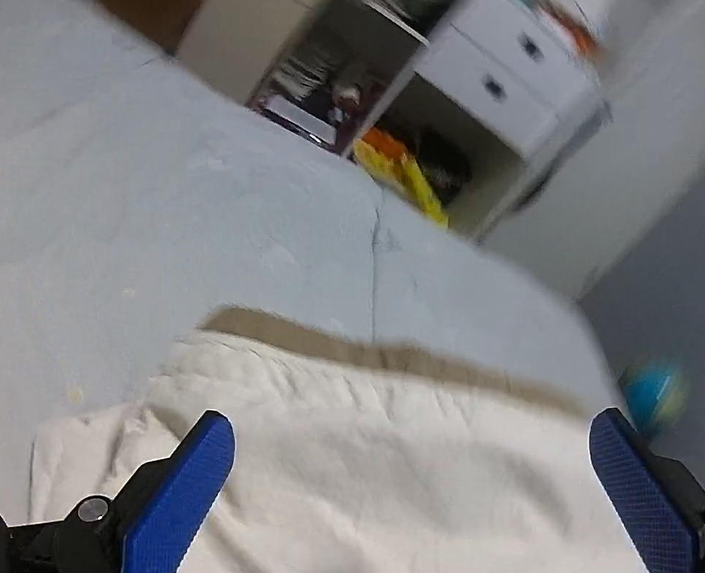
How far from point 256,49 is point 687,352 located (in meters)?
2.09

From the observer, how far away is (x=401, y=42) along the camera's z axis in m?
1.40

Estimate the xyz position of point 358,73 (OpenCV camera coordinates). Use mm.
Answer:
(2, -837, 1649)

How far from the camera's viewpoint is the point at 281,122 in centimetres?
142.7

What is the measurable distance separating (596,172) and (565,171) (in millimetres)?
180

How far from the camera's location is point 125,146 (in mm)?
505

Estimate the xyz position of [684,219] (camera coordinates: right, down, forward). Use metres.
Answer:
(1.754, -0.378, 1.924)

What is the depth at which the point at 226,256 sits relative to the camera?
476mm

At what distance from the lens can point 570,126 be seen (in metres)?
1.34

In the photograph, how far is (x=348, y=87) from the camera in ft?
5.28

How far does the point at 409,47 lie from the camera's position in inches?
54.58

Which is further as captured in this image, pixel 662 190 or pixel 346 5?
pixel 662 190

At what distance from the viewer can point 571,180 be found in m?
2.06

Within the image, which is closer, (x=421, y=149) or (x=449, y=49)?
(x=449, y=49)

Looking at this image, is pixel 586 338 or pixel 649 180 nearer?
pixel 586 338

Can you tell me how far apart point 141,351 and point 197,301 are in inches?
3.50

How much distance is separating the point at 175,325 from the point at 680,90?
246.0 centimetres

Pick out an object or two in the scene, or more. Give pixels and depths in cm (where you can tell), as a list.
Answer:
- cream garment (386,515)
- pale blue bedsheet (124,224): 41.6 cm
- tan band (386,359)
